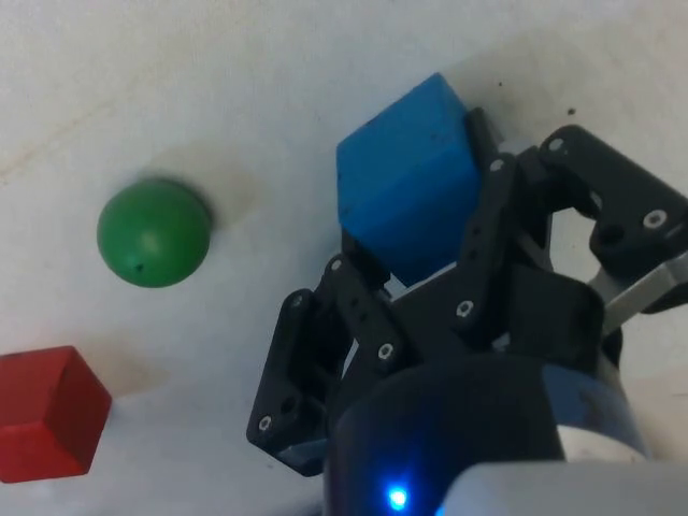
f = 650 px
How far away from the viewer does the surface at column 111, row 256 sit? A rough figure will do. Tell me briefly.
The distance between the lens and the surface at column 111, row 256 is 10 inches.
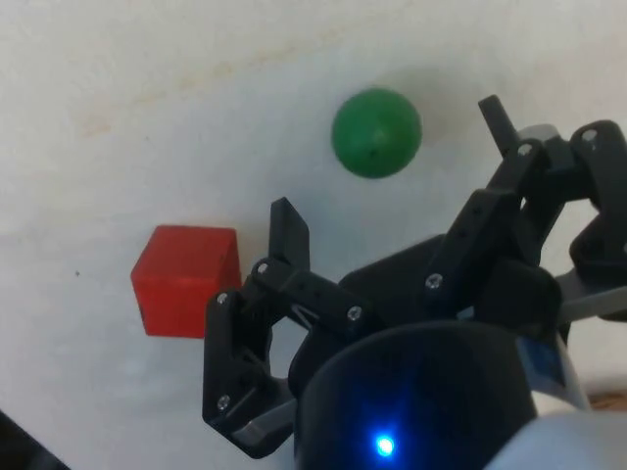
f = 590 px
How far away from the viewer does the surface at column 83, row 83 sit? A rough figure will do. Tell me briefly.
The distance between the lens and the surface at column 83, row 83 is 13 inches.
